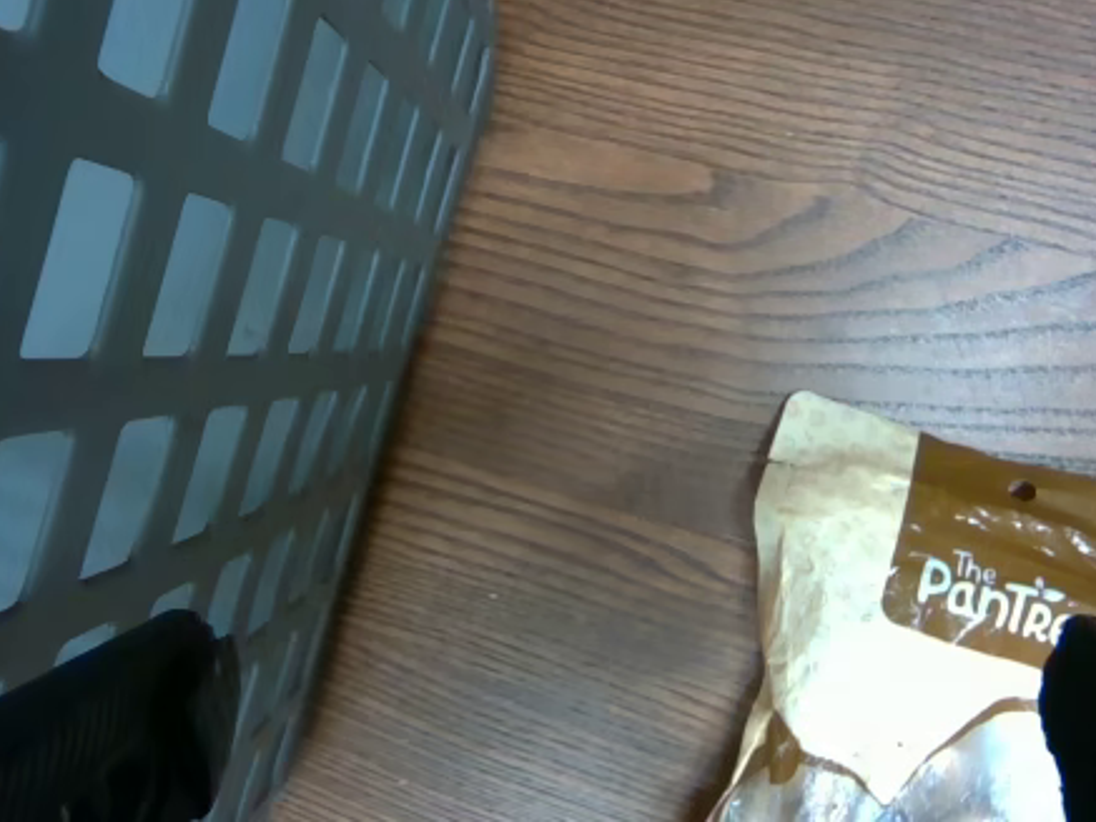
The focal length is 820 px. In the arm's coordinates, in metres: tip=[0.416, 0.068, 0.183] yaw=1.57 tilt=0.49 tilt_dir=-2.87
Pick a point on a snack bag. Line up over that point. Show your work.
Snack bag: pixel (1011, 585)
Going straight down, the gripper lands at: (685, 482)
Error right in the image ≈ 0.097 m
Error up in the image ≈ -0.024 m
Image right, in the arm's axes = (cos(yaw), sin(yaw)) = (cos(1.57), sin(1.57)) = (0.001, 1.000)
Image up, in the arm's axes = (-sin(yaw), cos(yaw)) = (-1.000, 0.001)
Move = error right × image right + error up × image up = 0.097 × (0.001, 1.000) + (-0.024) × (-1.000, 0.001) = (0.024, 0.097) m
New position = tip + move = (0.416, 0.068) + (0.024, 0.097) = (0.440, 0.165) m
Length of the move = √(0.024² + 0.097²) = 0.100 m
Lined up before the move (within 0.02 m)? 0.100 ≥ 0.02, so no
